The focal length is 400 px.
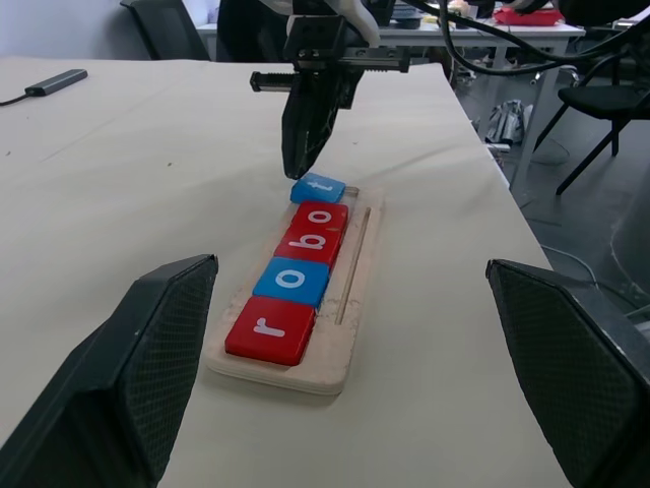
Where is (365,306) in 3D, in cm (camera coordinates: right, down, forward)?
(2.3, 3.3, 22.4)

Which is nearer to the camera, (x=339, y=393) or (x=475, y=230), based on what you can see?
(x=339, y=393)

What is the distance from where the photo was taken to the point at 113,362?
58 millimetres

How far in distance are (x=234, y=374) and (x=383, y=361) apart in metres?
0.070

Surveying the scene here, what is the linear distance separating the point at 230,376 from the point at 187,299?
117mm

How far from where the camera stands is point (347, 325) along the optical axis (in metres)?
0.199

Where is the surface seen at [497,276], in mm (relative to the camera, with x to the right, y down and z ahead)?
(42, 7, 98)

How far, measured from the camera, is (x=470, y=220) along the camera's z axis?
0.302 m

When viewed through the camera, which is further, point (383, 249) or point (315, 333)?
point (383, 249)

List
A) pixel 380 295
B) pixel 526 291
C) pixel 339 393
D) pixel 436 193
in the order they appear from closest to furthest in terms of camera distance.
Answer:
pixel 526 291
pixel 339 393
pixel 380 295
pixel 436 193

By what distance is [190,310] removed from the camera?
83 mm

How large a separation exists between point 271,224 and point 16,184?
244 mm

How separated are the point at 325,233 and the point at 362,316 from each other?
0.203 ft

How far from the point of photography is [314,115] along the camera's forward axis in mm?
280

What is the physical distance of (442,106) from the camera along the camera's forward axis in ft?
1.772

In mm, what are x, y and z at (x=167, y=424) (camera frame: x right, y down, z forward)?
(-28, 32, 71)

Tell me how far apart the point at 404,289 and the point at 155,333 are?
18.5cm

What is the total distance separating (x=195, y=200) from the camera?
1.060ft

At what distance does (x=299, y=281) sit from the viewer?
21.4 cm

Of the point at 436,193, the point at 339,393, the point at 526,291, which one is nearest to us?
the point at 526,291

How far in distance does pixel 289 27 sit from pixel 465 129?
0.909 ft

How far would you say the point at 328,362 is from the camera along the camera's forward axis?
0.595 ft

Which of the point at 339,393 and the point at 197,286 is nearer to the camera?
the point at 197,286
